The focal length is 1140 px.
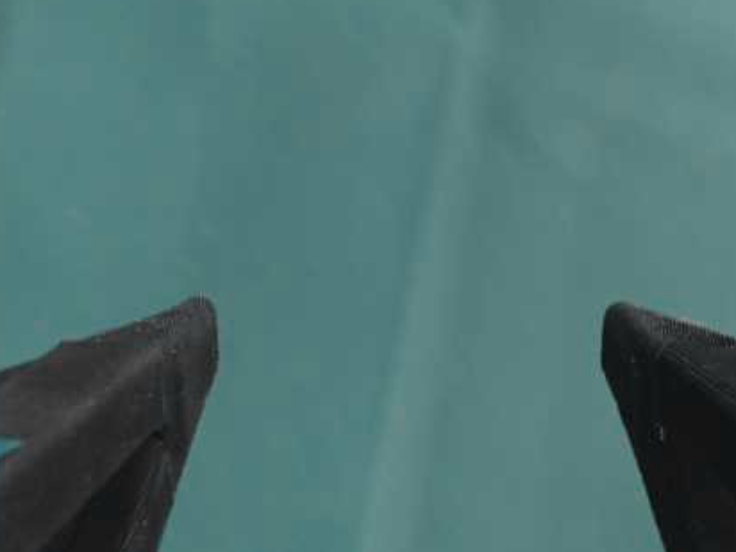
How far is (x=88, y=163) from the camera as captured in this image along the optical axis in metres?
0.275

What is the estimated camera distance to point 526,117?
0.307 metres

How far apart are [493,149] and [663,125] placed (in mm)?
51

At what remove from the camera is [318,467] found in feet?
0.910

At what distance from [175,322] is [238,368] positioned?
0.128 metres

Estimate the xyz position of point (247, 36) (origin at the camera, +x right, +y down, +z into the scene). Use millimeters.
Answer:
(-30, -60, 290)

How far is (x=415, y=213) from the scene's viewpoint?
0.967 feet

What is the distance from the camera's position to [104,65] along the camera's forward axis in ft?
0.918

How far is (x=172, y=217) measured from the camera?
0.278 meters

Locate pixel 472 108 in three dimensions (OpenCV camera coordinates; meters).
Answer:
(0.028, -0.044, 0.304)

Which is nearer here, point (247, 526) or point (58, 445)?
point (58, 445)

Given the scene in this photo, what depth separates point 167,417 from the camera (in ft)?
0.473

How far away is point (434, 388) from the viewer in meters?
0.289

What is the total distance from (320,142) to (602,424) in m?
0.103

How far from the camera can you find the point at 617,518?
0.968ft

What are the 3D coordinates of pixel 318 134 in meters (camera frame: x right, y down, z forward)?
(-0.012, -0.036, 0.291)

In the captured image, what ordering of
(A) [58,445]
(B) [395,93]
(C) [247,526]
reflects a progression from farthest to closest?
(B) [395,93]
(C) [247,526]
(A) [58,445]

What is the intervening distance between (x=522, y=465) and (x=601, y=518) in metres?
0.025

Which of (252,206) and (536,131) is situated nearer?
(252,206)

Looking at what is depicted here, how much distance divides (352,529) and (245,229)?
0.077m

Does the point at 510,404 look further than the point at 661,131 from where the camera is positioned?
No

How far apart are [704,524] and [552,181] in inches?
7.18

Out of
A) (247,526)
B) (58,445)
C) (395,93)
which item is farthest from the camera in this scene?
(395,93)
